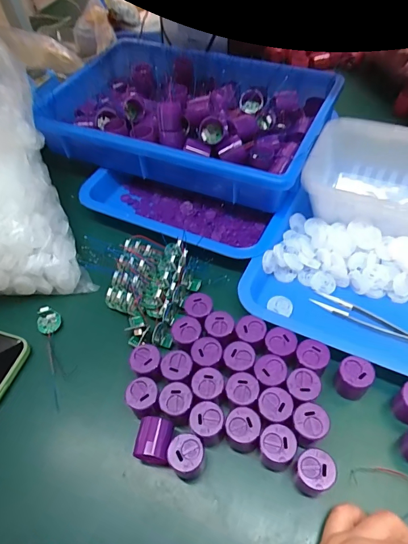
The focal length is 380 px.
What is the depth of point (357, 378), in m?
0.32
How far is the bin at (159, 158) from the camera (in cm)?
52.8
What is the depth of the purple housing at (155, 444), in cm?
31.8
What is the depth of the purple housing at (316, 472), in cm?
29.4
